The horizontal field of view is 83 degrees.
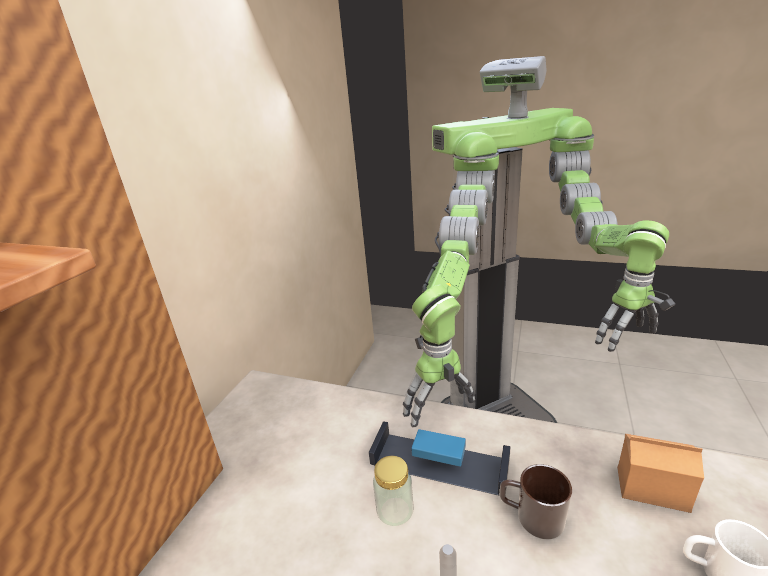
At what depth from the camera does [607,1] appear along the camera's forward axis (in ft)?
10.238

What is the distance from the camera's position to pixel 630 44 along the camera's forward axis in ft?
10.458

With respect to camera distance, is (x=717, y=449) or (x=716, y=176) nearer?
(x=717, y=449)

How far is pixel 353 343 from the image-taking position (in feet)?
8.972

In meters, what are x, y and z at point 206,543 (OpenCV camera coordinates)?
(-0.350, 0.503, 0.850)

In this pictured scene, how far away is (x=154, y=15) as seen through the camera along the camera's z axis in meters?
1.191

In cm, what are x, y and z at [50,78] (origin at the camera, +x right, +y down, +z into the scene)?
(-45.8, -28.8, 59.3)

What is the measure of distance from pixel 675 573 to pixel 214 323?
1394 millimetres

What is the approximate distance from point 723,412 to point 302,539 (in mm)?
2396

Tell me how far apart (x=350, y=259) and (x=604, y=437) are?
180.6cm

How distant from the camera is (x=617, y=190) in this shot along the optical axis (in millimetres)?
3654

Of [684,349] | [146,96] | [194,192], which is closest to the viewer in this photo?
[146,96]

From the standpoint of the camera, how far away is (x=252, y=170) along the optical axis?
5.402 ft

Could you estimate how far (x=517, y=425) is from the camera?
41.70 inches

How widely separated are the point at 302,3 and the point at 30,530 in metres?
2.022

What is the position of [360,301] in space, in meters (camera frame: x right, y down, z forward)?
(-0.152, 0.087, 2.786)

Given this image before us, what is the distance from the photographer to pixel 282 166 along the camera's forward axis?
183.2 cm

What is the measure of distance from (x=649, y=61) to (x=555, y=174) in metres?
2.550

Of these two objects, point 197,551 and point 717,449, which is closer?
point 197,551

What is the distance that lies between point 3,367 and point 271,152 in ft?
4.433

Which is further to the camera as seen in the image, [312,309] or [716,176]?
[716,176]

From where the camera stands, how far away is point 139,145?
1.181 m

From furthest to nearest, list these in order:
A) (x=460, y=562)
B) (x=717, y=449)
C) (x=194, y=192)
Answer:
(x=717, y=449), (x=194, y=192), (x=460, y=562)
